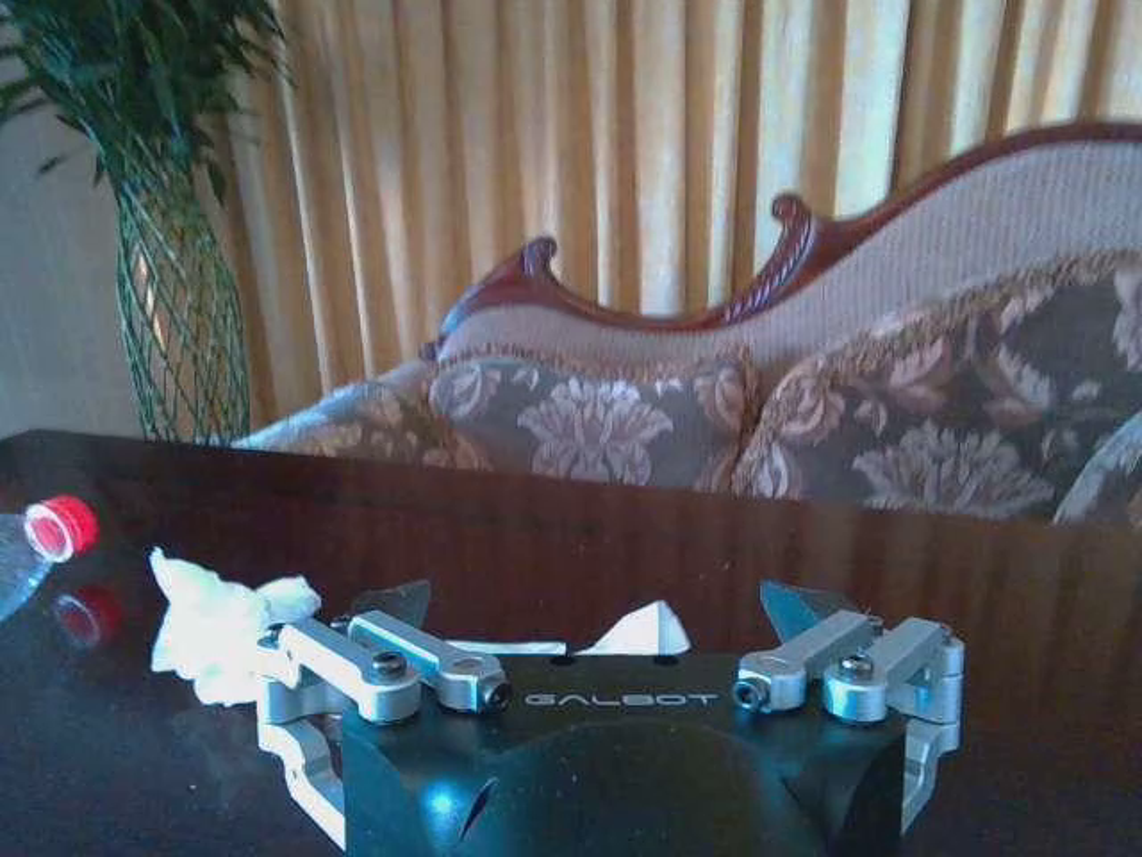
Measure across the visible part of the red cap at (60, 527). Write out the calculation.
True size ~ 3.3 cm
Opposite edges: (50, 500), (72, 556)
Apparent size = sqrt((72 - 50)**2 + (556 - 500)**2) = 60 px
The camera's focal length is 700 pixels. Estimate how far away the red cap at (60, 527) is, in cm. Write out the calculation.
Distance from the camera = focal length * true size / apparent size = 700 * 3.3 / 60 = 38.5 cm
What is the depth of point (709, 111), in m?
1.933
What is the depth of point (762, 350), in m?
1.487
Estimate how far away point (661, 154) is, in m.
2.005
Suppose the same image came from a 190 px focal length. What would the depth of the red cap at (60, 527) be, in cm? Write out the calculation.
Distance from the camera = focal length * true size / apparent size = 190 * 3.3 / 60 = 10.4 cm
